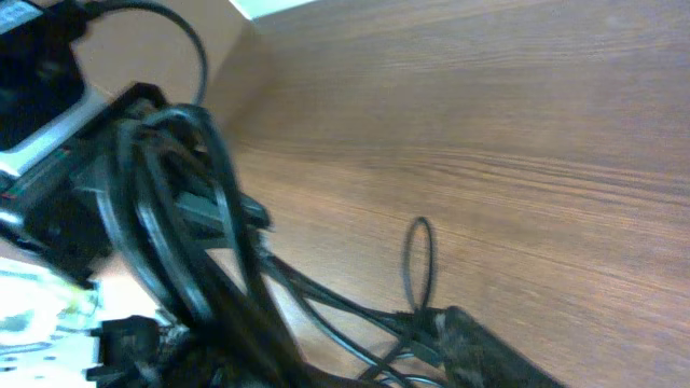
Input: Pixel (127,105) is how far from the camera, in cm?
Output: 18.6 cm
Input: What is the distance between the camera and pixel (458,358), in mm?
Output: 80 mm
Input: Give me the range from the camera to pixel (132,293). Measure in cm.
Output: 71.8 cm
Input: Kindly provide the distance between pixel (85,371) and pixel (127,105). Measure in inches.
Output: 12.4 in
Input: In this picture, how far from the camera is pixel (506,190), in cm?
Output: 37.9 cm
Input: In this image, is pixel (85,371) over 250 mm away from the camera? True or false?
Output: true
